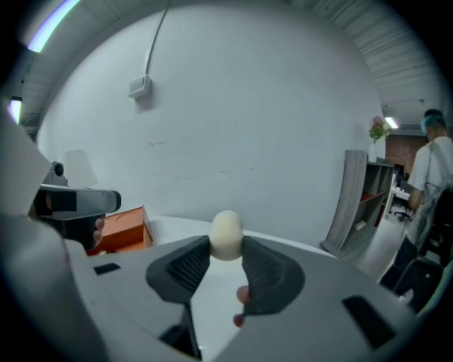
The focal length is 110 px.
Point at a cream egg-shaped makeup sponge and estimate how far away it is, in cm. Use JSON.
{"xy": [227, 231], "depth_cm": 10.4}
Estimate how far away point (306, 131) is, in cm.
37.7
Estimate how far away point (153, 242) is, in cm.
27.4
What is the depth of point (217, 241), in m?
0.100
